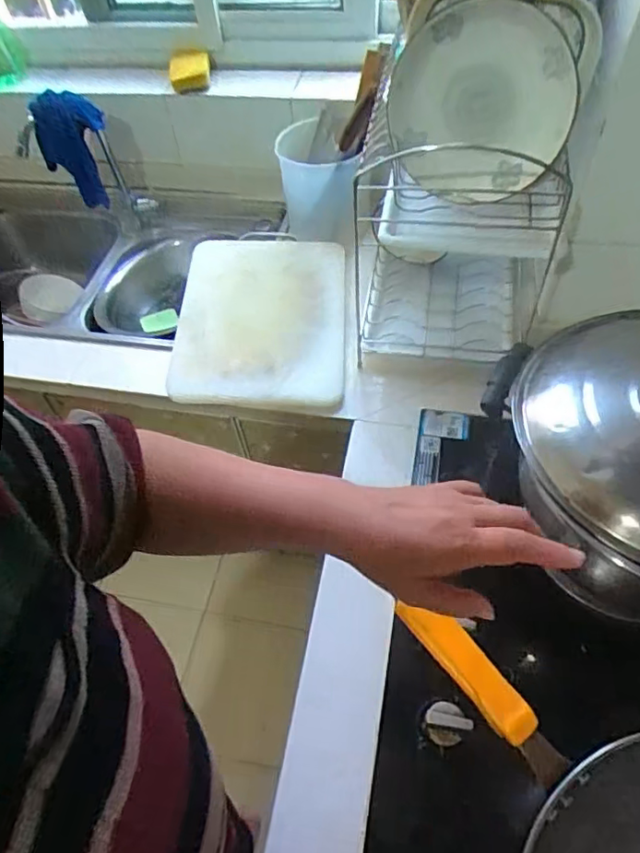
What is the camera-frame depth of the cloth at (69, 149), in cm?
109.7
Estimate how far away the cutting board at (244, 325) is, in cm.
93.9
